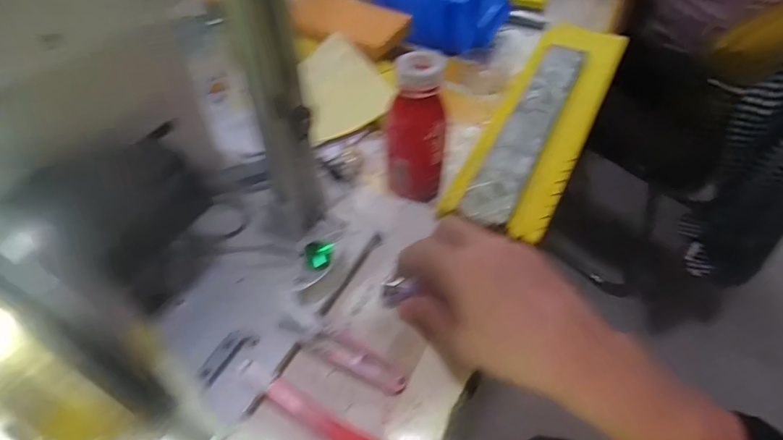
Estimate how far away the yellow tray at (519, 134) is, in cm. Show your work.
Opposite edges: (575, 26), (487, 226)
Physical span ≈ 21.4 cm
Span in pixels = √((575 - 487)² + (226 - 26)²) = 219 px
Focal length ≈ 470 px
Depth = focal length × physical span / span in pixels = 470 × 21.4 / 219 = 45.9 cm
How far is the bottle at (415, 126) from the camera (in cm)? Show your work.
Opposite edges: (415, 50), (415, 201)
Physical span ≈ 13.5 cm
Span in pixels = 201 - 50 = 151 px
Depth = focal length × physical span / span in pixels = 470 × 13.5 / 151 = 42.0 cm
